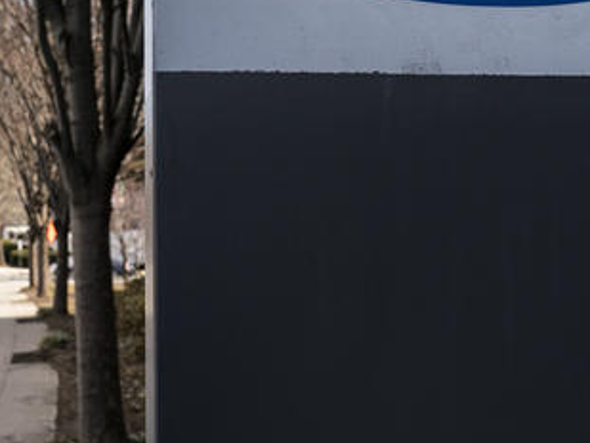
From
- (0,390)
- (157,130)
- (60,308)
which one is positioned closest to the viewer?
(157,130)

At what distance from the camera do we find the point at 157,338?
2776 millimetres

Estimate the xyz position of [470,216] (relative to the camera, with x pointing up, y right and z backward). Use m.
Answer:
(0.02, 0.51, -2.99)

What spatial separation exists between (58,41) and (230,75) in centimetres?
501

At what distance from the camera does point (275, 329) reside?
285 cm

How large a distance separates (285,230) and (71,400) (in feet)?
27.9

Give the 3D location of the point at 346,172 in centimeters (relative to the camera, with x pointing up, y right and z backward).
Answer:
(14, 15, -293)

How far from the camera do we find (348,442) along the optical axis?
9.47 ft

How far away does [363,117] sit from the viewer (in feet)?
9.66

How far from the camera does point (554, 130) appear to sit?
3046 millimetres

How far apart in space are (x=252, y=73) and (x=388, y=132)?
431mm

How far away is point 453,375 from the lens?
295cm

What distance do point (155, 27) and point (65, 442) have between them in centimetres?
608

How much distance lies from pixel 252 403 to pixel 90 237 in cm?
504

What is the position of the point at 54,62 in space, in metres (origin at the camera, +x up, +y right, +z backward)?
(1.19, -1.80, -7.46)

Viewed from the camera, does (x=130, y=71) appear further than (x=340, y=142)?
Yes

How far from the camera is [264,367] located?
9.33ft

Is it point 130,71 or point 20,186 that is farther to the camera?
point 20,186

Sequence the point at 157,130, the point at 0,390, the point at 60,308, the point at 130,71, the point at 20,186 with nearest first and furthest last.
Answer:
1. the point at 157,130
2. the point at 130,71
3. the point at 0,390
4. the point at 60,308
5. the point at 20,186

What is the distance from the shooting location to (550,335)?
301cm

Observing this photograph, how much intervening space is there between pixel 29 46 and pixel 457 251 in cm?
1278

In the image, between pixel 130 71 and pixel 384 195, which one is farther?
pixel 130 71

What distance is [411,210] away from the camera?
2956mm
